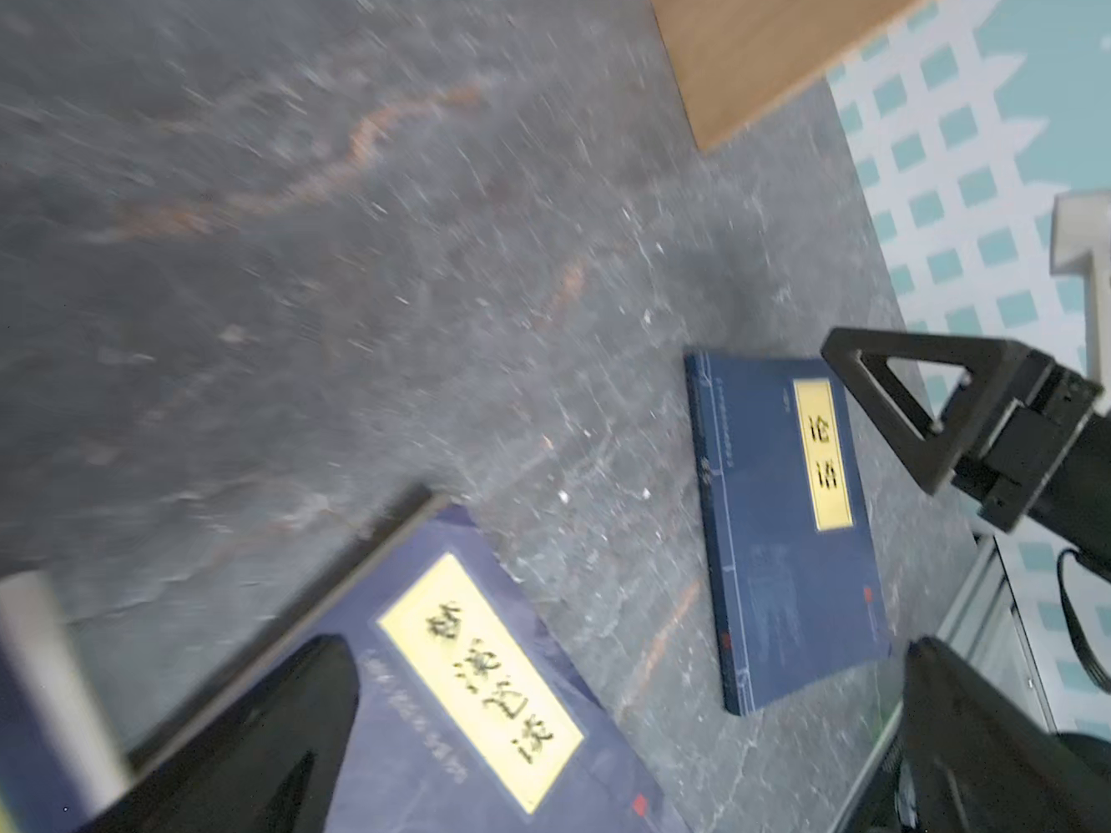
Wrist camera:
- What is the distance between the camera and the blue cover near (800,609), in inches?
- Around 13.3 in.
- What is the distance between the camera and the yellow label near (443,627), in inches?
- Around 7.9 in.
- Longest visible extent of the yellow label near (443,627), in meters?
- Around 0.092 m.
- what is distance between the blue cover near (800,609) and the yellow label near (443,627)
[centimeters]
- Around 22.5 cm.
